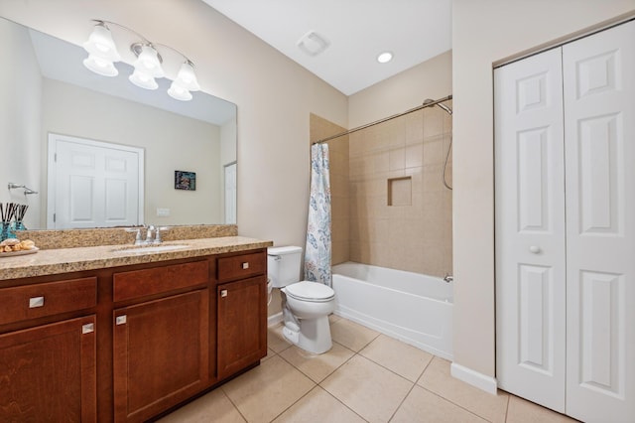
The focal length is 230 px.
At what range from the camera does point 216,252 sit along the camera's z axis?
1.33 meters

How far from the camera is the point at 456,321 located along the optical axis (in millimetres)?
1524

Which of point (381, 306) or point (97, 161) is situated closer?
point (97, 161)

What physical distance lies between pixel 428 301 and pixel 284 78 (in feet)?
7.97

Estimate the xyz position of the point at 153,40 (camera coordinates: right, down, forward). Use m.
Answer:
(-1.12, -1.17, 1.59)

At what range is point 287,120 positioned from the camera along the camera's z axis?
7.79ft

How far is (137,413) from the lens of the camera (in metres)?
1.08

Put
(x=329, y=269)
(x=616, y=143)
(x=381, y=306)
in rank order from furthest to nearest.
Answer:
1. (x=329, y=269)
2. (x=381, y=306)
3. (x=616, y=143)

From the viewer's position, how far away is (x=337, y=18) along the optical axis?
75.3 inches

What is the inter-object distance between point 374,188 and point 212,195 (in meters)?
1.86

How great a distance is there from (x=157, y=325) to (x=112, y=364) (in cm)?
20

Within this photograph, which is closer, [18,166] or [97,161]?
[18,166]

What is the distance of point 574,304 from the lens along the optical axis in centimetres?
121

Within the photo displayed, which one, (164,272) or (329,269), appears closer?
(164,272)

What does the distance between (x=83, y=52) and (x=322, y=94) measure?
2.06m

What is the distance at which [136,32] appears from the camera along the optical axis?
152 cm

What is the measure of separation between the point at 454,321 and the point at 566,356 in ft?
1.68

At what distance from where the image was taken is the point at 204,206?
184 centimetres

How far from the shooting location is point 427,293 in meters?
2.38

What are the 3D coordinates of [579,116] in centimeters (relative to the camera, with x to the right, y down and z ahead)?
(135, -49, 120)

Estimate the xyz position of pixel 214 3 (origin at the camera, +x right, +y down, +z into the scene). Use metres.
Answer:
(-0.81, -1.63, 1.82)

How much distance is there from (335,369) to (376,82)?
2993 millimetres

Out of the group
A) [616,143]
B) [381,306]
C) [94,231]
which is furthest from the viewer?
[381,306]
